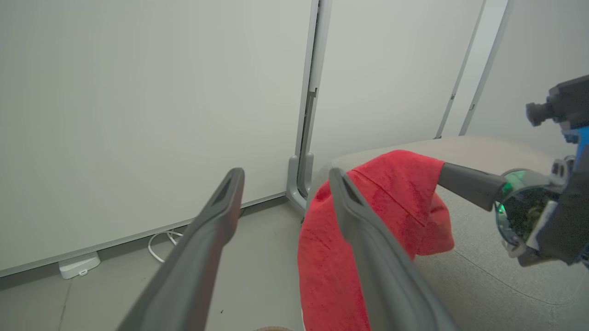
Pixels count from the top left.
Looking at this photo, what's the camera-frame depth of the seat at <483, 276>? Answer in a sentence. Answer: The seat at <483, 276> has a depth from the camera of 12.7 in.
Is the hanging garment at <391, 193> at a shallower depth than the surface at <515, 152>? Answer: yes
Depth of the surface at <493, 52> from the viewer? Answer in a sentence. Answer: Looking through the camera, the surface at <493, 52> is about 45.4 in away.
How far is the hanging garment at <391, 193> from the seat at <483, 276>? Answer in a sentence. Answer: Measured in 3D, the distance from the hanging garment at <391, 193> to the seat at <483, 276> is 11.6 in.
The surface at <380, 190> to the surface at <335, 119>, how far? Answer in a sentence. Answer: The Euclidean distance from the surface at <380, 190> to the surface at <335, 119> measures 30.4 in.
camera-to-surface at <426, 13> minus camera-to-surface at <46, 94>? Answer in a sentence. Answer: Seen from the camera, the surface at <426, 13> lies further off than the surface at <46, 94> by about 20.4 in.
